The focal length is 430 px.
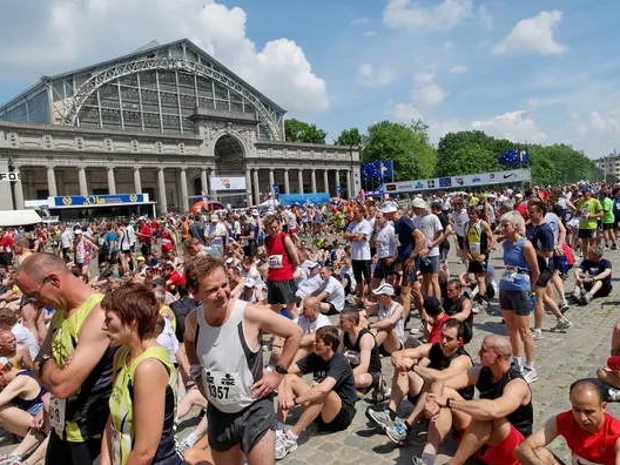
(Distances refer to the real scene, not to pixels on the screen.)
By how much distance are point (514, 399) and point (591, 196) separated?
423 inches

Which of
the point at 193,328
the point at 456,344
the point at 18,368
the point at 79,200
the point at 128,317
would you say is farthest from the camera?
the point at 79,200

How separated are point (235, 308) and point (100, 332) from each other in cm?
79

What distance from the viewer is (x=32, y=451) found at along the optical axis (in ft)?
15.4

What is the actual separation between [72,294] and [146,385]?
35.4 inches

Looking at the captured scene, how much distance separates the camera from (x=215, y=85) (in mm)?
69084

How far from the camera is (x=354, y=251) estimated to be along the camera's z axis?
913 centimetres

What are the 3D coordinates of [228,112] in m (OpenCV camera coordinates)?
(-11.05, -16.32, 58.70)

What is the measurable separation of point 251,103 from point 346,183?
21049 millimetres

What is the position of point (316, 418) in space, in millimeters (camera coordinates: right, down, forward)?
(72, 2041, 4722)

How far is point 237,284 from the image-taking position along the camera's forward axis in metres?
7.75

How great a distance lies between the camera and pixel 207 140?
56.4 metres

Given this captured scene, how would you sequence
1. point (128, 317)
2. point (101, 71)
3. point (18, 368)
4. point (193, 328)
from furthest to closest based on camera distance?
1. point (101, 71)
2. point (18, 368)
3. point (193, 328)
4. point (128, 317)

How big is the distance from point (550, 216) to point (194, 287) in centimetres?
781

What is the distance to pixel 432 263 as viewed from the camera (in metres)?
8.05

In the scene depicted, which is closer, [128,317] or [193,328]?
[128,317]

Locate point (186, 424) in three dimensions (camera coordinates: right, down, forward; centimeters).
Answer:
(-145, 224, 507)

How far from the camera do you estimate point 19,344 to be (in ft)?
18.4

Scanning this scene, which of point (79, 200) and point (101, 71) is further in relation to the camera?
point (101, 71)

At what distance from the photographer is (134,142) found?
50079 mm

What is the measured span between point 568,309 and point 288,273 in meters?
5.34

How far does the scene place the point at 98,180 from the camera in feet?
176

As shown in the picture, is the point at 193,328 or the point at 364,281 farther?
the point at 364,281
